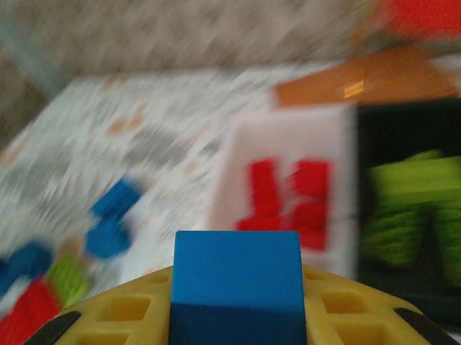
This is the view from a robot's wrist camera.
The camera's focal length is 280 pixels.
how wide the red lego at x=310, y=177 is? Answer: 1.4 in
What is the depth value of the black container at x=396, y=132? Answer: 10.6 in
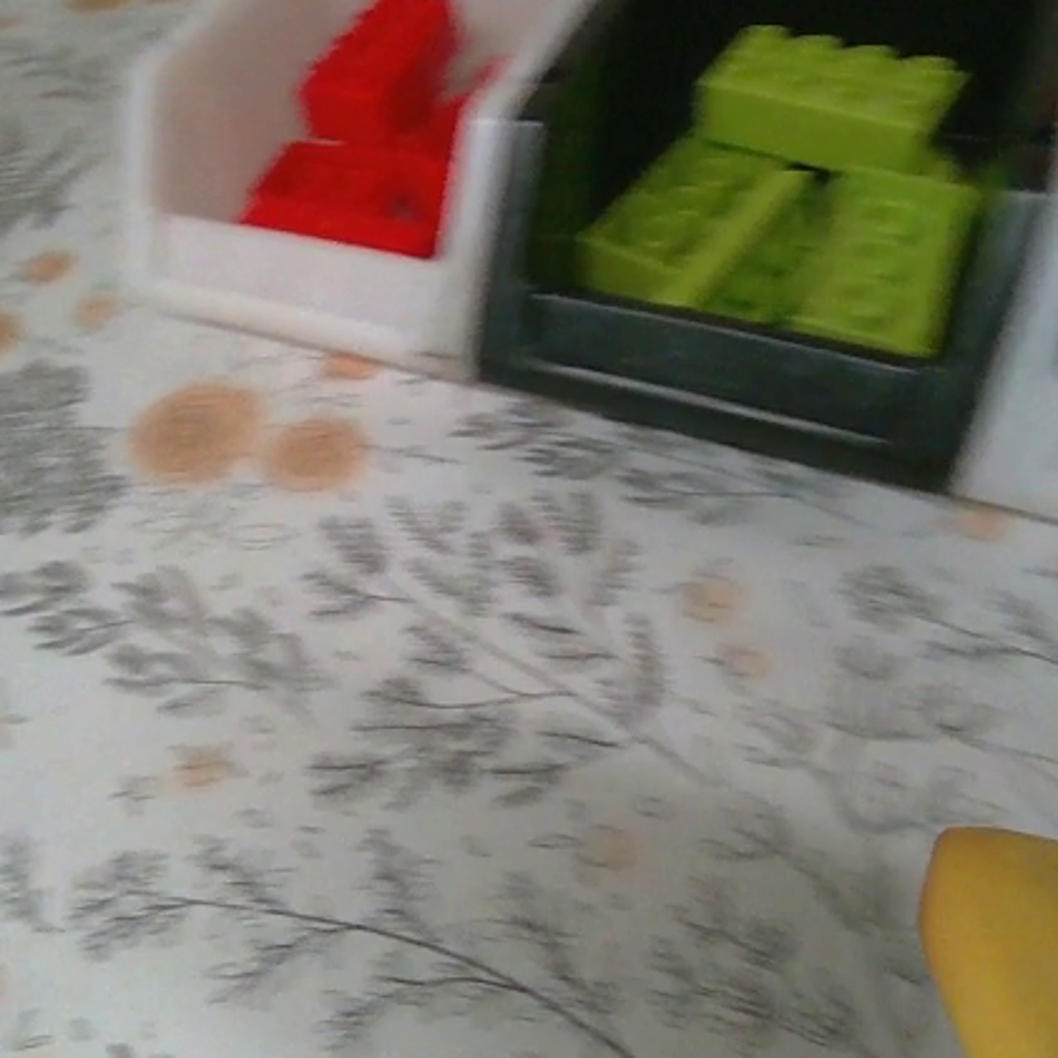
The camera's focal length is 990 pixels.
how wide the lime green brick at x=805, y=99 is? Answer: 1.5 in
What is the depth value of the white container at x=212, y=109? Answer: 12.0 in
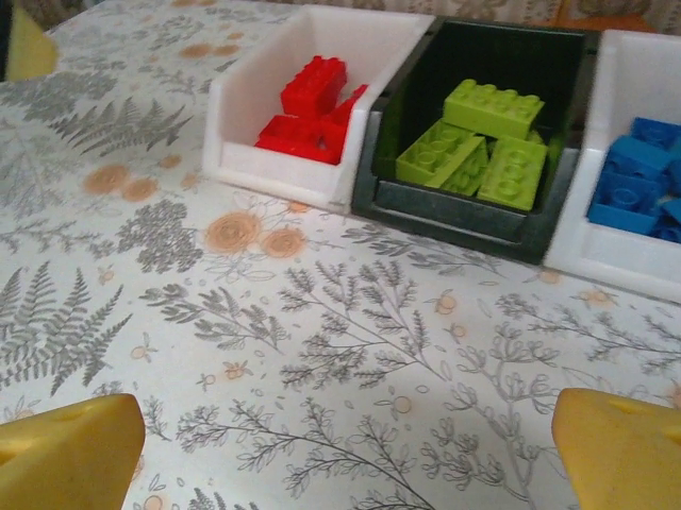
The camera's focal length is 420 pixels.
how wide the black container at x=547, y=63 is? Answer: 4.6 in
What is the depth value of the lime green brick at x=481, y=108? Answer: 11.8 in
